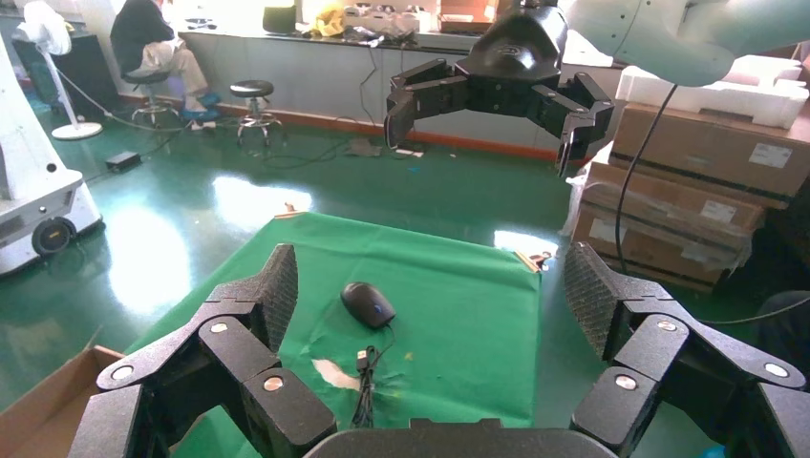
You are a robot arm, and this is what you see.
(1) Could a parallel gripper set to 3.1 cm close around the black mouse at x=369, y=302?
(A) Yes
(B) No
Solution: B
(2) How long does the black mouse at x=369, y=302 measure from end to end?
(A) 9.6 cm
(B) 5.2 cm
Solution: A
